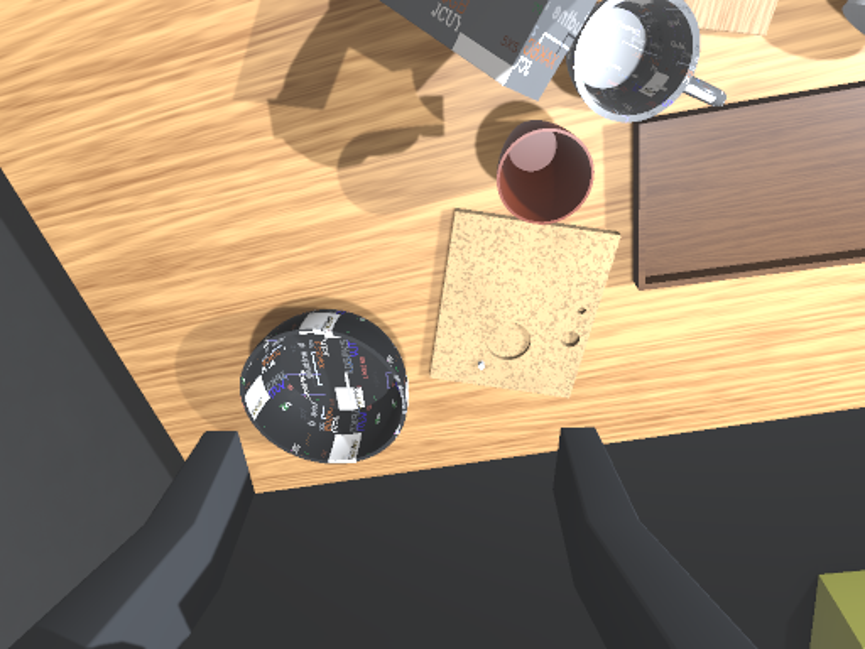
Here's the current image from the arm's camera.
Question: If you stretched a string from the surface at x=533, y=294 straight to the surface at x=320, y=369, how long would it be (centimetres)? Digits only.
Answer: 22

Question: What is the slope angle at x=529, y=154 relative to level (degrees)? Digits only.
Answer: 0

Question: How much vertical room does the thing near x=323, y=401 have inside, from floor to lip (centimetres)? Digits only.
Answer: 6

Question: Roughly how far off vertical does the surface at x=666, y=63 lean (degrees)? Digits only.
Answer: 4

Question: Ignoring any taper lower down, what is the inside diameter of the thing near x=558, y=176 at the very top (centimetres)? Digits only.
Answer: 6

